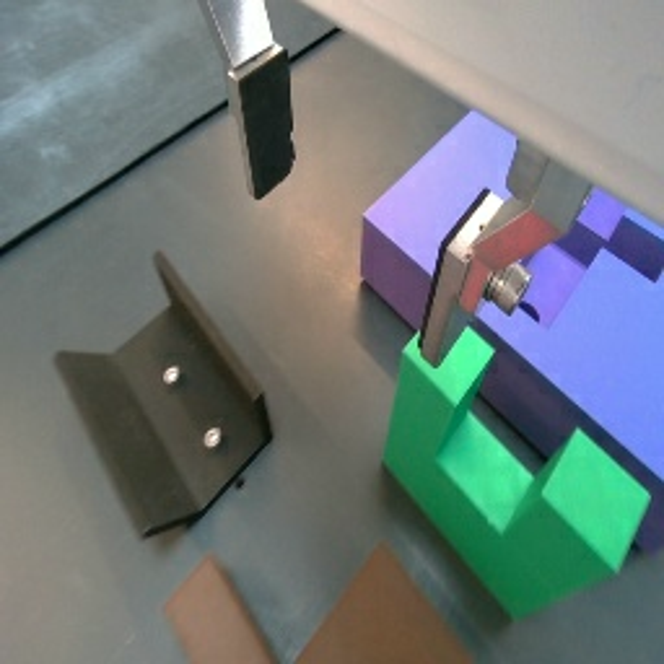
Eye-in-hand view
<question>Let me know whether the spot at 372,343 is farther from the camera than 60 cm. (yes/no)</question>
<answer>no</answer>
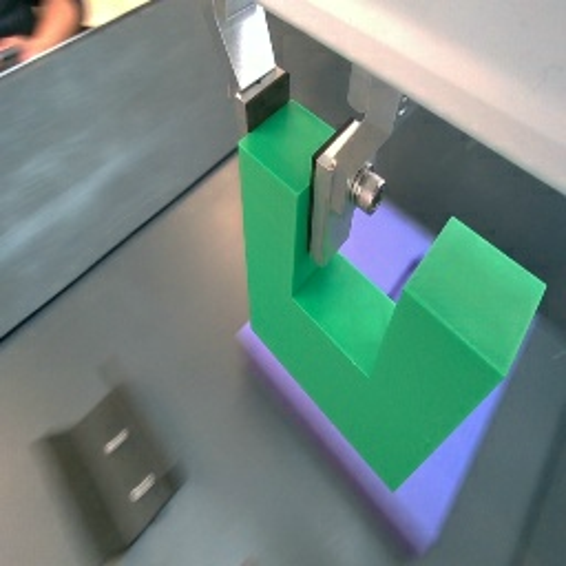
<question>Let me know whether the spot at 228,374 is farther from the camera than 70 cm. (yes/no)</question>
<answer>no</answer>
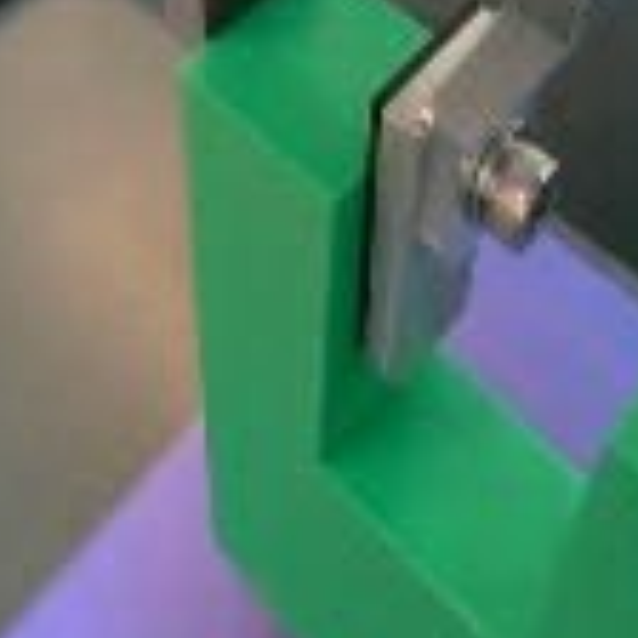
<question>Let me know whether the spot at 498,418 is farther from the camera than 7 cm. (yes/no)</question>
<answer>yes</answer>
